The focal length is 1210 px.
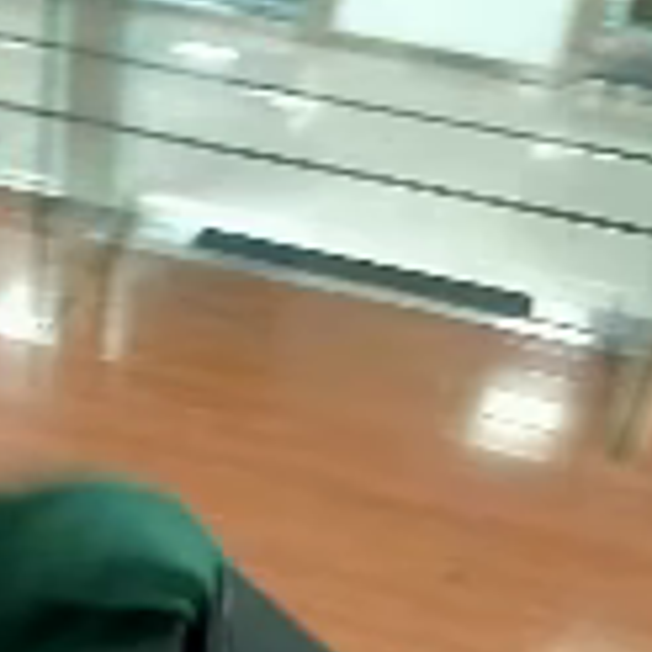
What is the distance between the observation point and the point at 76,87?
1.253 meters

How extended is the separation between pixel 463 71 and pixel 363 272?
0.760 ft

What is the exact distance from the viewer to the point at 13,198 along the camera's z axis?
1.319 m

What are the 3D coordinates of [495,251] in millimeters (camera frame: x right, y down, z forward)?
(170, -75, 1258)

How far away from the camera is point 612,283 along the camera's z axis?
49.11 inches

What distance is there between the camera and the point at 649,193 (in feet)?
3.937

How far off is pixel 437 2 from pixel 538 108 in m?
0.138

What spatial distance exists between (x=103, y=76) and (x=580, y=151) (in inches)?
18.87

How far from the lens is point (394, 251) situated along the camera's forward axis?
1.276m

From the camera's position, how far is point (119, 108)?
1.261 meters

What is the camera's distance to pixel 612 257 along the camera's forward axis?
1.236 meters

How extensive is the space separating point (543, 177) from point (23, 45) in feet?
1.783

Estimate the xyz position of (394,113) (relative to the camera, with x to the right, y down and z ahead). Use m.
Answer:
(0.066, -0.207, 1.212)

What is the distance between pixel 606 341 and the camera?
1267mm

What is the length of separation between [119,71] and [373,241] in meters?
0.315

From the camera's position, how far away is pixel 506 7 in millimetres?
1140

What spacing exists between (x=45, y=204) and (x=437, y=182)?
425mm

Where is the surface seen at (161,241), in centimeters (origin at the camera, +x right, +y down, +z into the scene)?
(-17.8, -9.3, 131.5)
